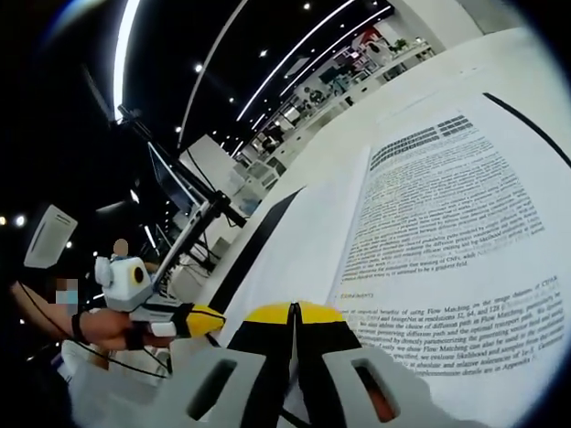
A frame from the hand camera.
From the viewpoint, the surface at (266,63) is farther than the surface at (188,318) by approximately three hundred fifty-three centimetres.
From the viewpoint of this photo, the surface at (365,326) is eight centimetres away.
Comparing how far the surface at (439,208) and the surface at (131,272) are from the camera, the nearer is the surface at (439,208).
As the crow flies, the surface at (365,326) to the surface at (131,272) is twenty-seven centimetres.
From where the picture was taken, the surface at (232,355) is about five centimetres away.
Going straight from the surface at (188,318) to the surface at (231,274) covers fifteen centimetres.
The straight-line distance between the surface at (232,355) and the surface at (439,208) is thirteen centimetres.
